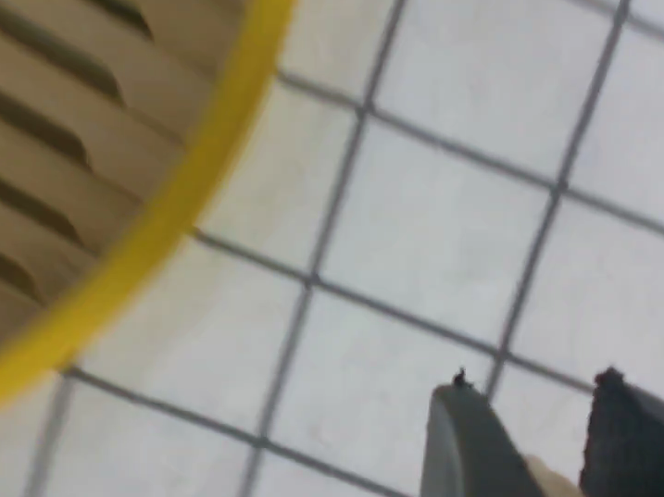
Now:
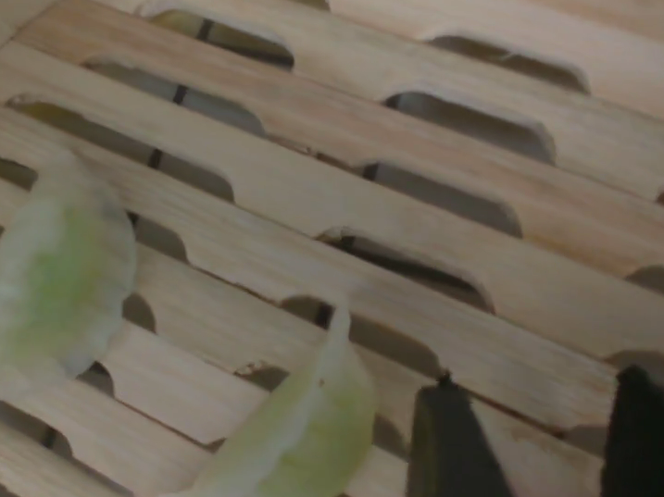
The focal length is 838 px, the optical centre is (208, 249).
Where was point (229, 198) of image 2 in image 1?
out of view
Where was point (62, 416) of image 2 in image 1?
out of view
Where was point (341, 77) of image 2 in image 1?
out of view
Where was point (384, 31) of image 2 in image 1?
out of view
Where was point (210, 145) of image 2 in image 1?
out of view
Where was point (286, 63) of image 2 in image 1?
out of view
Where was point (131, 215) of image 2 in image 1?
out of view
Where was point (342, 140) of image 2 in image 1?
out of view
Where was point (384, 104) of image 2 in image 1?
out of view
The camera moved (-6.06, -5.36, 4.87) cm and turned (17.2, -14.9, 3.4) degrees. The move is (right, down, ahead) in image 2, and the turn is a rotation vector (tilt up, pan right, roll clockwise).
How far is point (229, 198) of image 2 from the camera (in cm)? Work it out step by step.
Match in image 1: out of view, so can't triangulate
Depth by eye ≈ 16.0 cm
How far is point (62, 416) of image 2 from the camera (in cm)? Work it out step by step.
Match in image 1: out of view, so can't triangulate
Depth by eye ≈ 15.3 cm
